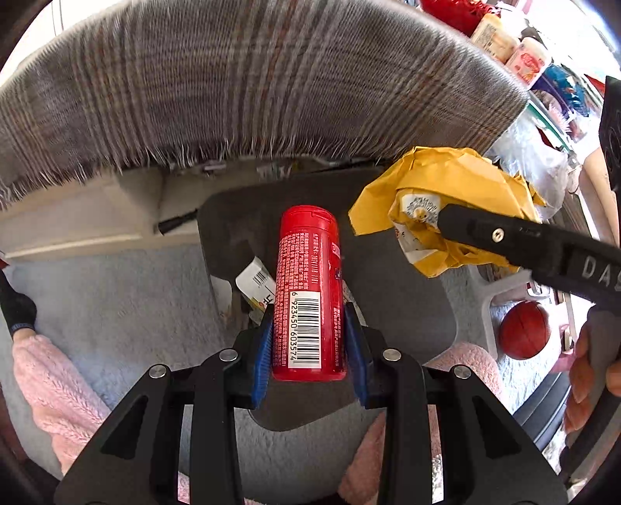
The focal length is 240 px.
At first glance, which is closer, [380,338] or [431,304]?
[380,338]

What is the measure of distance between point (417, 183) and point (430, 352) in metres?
0.145

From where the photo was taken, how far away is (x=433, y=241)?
0.470 feet

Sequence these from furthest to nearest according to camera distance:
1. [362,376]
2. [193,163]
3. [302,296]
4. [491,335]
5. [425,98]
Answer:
[491,335], [193,163], [425,98], [302,296], [362,376]

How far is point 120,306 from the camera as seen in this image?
317 millimetres

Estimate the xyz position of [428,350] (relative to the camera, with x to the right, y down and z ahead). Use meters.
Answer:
(0.101, 0.086, 0.177)

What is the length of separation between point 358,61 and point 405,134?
0.327 feet

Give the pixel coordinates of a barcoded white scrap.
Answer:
(256,281)

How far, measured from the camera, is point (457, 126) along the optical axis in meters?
0.191

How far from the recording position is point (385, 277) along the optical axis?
0.647ft

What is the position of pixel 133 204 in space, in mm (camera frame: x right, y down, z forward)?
(-245, -64, 258)

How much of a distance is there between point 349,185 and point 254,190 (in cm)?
8.8

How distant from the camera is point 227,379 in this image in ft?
0.215

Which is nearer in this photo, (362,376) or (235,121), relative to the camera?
(362,376)

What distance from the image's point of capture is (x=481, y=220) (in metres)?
0.085

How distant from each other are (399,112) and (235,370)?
8.80 inches

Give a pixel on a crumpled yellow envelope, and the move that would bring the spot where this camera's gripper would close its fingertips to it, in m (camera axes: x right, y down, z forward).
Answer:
(446, 178), offset (0.072, -0.073, -0.022)

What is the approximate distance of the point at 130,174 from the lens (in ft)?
0.772

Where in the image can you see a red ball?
(524, 330)

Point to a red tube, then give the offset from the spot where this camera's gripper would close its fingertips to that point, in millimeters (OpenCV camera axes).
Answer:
(308, 288), offset (-1, -18, -25)

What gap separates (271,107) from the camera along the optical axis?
0.159 metres
